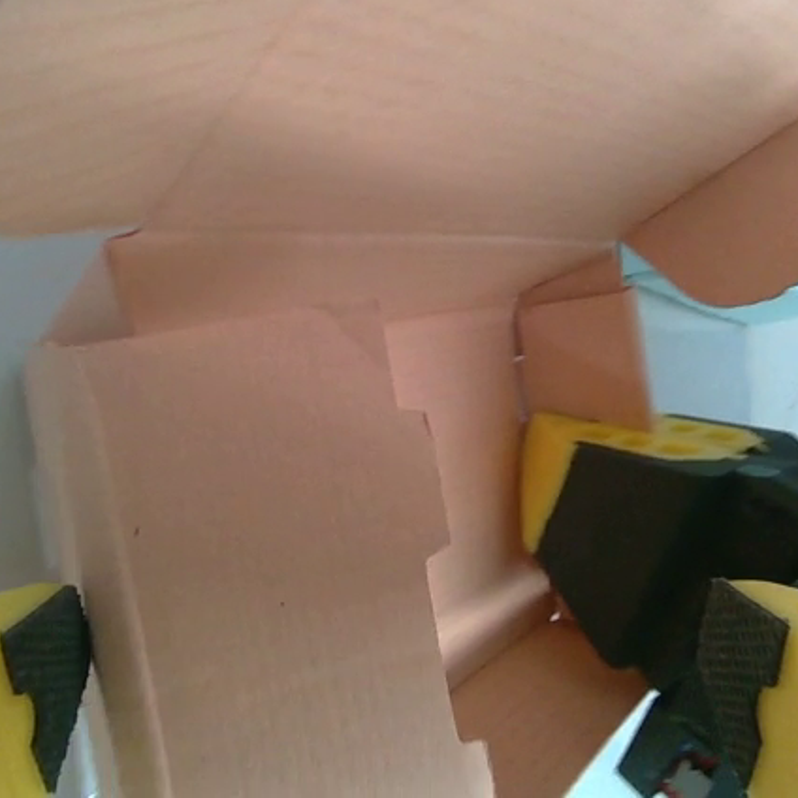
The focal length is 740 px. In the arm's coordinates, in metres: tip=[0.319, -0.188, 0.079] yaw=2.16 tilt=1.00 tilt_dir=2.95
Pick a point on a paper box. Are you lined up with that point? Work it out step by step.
Paper box: at (379, 125)
Where the gripper would land, going straight down: (139, 582)
Offset right in the picture ≈ -0.009 m (as if seen from straight overhead; perspective puts the point's pixel right of the landing spot)
Offset up in the picture ≈ 0.062 m
Picture right, in the arm's axes = (cos(yaw), sin(yaw)) = (cos(2.16), sin(2.16)) = (-0.556, 0.831)
Picture up, in the arm's axes = (-sin(yaw), cos(yaw)) = (-0.831, -0.556)
Move = offset right × picture right + offset up × picture up = -0.009 × (-0.556, 0.831) + 0.062 × (-0.831, -0.556) = (-0.047, -0.042) m
New position = tip + move = (0.319, -0.188) + (-0.047, -0.042) = (0.272, -0.230) m
Distance to move = √((-0.047)² + (-0.042)²) = 0.063 m
Lined up (within 0.02 m)? 0.063 ≥ 0.02, so no
